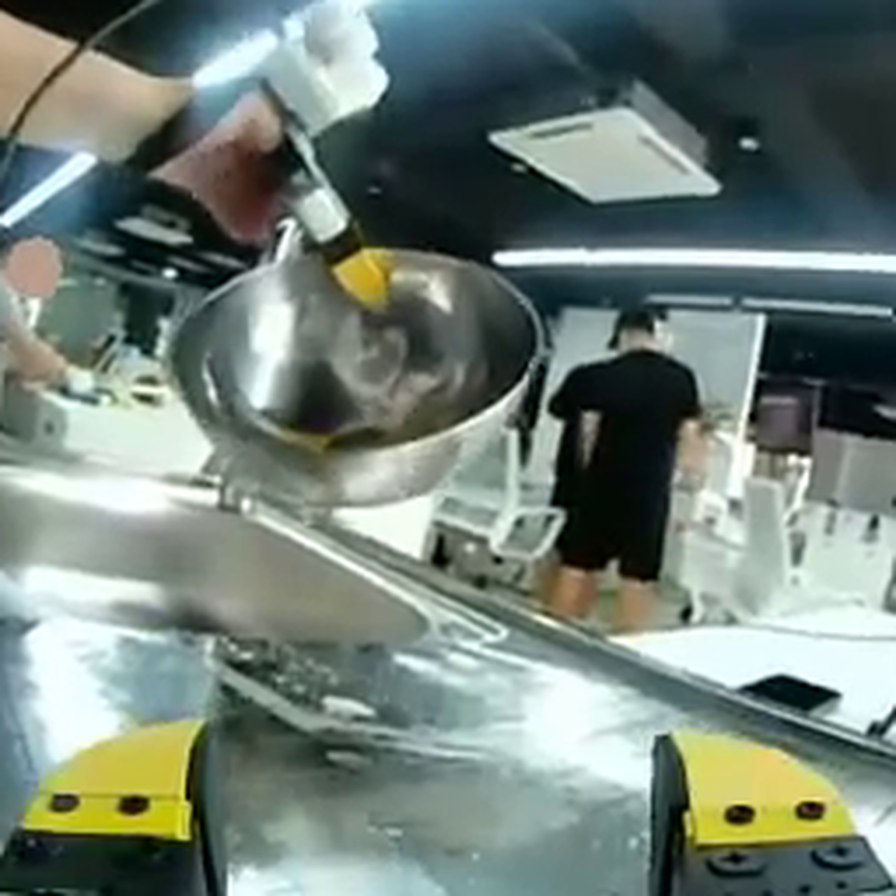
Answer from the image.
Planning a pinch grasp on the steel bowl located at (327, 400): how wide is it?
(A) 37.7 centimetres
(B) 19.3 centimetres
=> B
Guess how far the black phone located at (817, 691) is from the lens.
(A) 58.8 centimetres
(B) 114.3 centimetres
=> A
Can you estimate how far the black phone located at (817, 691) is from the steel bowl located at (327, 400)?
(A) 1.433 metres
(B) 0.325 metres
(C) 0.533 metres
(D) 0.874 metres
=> C
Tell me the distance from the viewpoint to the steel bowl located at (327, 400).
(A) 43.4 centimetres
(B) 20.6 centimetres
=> A
